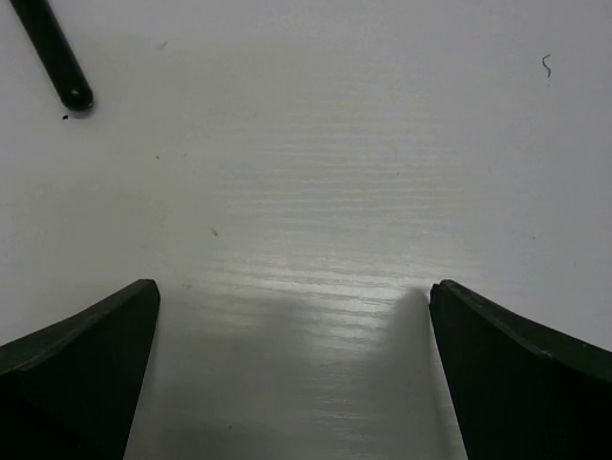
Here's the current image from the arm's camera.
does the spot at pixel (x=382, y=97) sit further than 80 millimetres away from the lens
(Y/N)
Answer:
Y
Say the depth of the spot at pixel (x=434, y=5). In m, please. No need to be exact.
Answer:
I'd say 0.19 metres.
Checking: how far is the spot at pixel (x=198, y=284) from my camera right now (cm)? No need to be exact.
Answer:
15 centimetres.
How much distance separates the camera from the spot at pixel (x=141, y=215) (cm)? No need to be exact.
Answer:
Approximately 16 centimetres.
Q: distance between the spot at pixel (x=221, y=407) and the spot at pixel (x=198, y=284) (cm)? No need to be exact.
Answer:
Around 4 centimetres, point to point.
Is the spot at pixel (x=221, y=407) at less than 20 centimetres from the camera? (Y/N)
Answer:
Y
